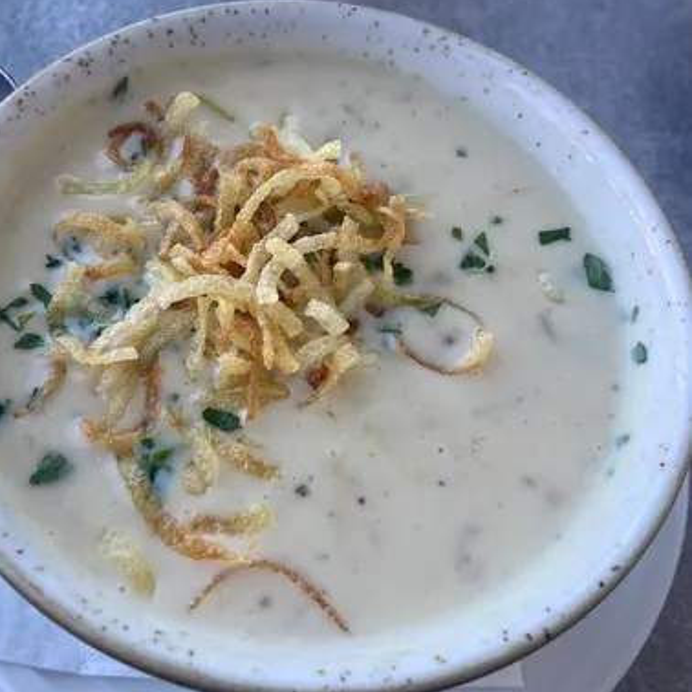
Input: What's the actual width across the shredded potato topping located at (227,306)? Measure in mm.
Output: 88 mm
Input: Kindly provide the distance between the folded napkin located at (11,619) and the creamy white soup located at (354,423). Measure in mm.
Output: 80 mm
